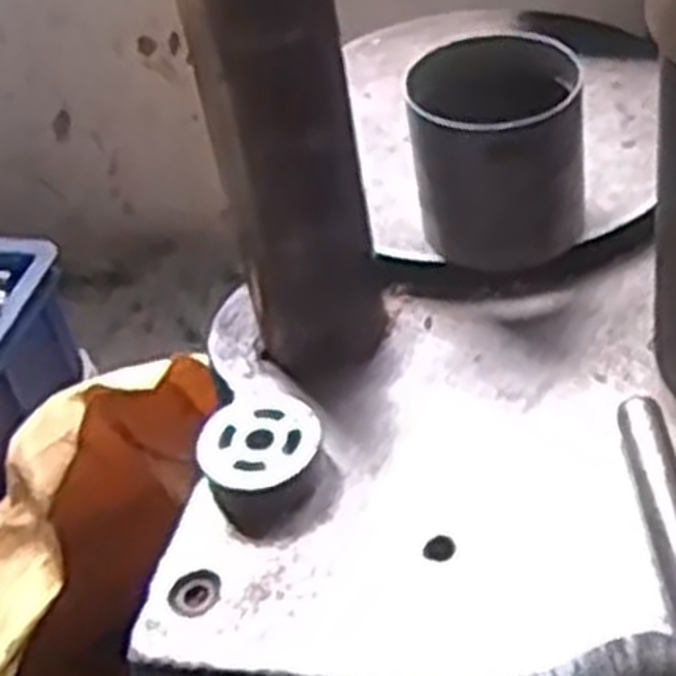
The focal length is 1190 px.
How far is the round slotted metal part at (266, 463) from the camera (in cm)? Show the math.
Edges: (261, 389), (261, 538)
Real span ≈ 6.8 cm
Span in pixels = 538 - 389 = 149 px
Distance = focal length · real span / span in pixels = 1190 · 6.8 / 149 = 54.3 cm
